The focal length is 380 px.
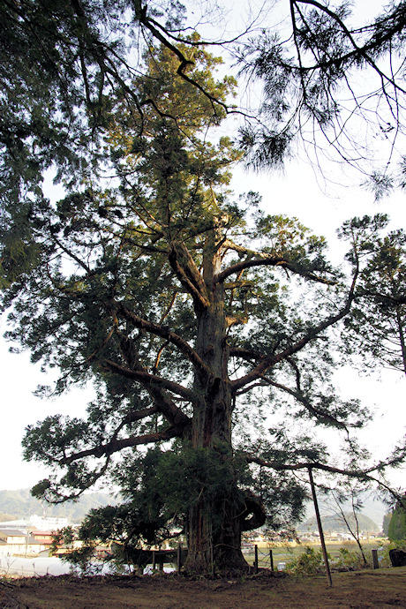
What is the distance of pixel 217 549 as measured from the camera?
5340 millimetres

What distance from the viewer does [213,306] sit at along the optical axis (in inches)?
305

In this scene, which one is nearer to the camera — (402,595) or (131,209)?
(402,595)

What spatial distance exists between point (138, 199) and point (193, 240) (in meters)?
3.24

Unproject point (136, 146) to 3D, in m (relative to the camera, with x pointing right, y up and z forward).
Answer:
(-0.78, 1.85, 4.43)

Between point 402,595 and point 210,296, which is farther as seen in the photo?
point 210,296

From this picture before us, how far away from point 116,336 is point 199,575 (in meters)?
3.50

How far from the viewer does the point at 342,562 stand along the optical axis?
304 inches

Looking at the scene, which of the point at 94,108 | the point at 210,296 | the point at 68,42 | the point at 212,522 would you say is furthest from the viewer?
the point at 210,296

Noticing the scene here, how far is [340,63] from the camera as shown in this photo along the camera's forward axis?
2.52 meters

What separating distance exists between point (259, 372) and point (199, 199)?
370 centimetres

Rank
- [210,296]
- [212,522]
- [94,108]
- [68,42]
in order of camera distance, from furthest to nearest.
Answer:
[210,296] → [212,522] → [94,108] → [68,42]

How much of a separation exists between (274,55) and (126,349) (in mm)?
4968

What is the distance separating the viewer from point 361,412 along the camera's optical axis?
7.54 m

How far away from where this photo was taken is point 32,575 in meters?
5.47

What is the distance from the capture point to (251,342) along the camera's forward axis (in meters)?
8.33

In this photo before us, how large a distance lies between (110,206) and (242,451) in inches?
173

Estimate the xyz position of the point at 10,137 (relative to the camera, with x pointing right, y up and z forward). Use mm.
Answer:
(-1684, 1461, 3293)

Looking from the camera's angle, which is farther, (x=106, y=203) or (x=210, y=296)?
(x=210, y=296)

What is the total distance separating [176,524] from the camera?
6.47m

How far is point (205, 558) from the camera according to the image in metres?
5.22

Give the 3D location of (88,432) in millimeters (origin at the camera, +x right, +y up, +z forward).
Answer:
(-2051, -2288, 6766)

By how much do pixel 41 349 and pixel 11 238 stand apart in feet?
11.9
